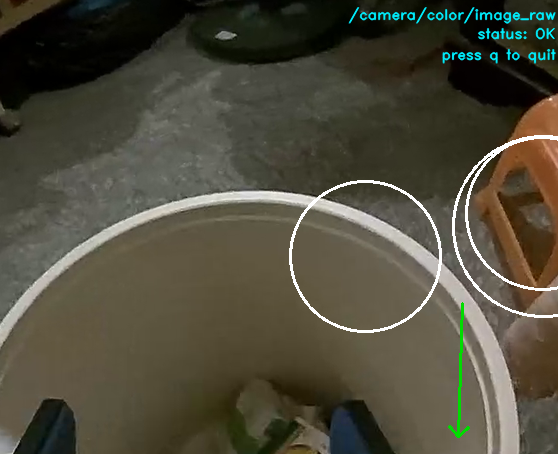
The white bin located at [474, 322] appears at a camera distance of 0.231 metres.
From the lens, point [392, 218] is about 0.740 metres away.
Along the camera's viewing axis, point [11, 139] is 0.983 metres out.
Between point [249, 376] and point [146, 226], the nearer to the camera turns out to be point [146, 226].
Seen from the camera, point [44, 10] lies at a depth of 0.926 metres.
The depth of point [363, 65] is 0.974 metres.
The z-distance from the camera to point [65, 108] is 1.019 metres.
